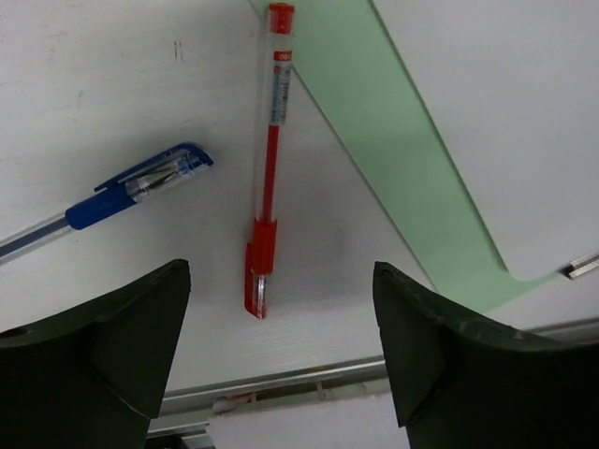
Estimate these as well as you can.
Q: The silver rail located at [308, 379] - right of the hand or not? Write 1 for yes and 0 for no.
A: 1
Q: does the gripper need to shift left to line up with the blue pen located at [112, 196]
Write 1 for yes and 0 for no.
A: 1
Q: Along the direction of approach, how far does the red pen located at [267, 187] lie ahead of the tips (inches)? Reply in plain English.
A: The red pen located at [267, 187] lies ahead of the gripper tips, along the gripper axis, by 1.2 in.
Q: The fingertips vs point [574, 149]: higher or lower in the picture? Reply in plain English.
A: The fingertips are lower in the picture.
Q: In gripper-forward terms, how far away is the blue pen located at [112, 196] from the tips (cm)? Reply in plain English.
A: In the gripper's forward direction, the gap from the tips to the blue pen located at [112, 196] measures 2.1 cm.
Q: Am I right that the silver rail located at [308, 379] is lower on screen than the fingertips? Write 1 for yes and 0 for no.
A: 1.
